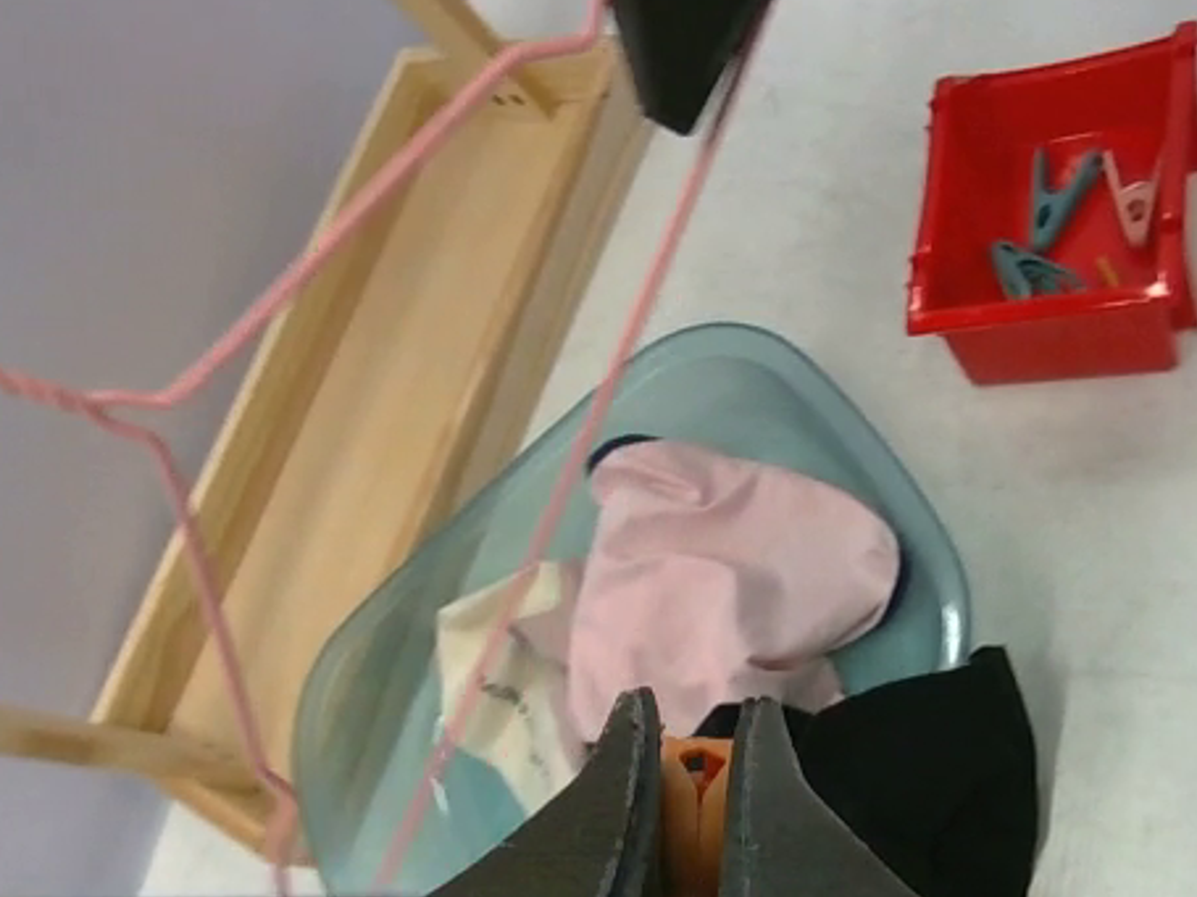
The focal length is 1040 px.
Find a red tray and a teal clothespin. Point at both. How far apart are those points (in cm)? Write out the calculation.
Red tray: at (1124, 103), depth ≈ 52.0 cm
Teal clothespin: at (1050, 206), depth ≈ 52.6 cm
Difference across the image ≈ 6.2 cm
Depth difference = 52.6 − 52.0 = 0.6 cm
Straight-line distance = √(difference across the image² + depth difference²) = √(6.2² + 0.6²) = 6.2 cm
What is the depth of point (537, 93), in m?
0.73
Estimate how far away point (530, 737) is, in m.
0.57
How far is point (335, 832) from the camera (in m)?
0.55
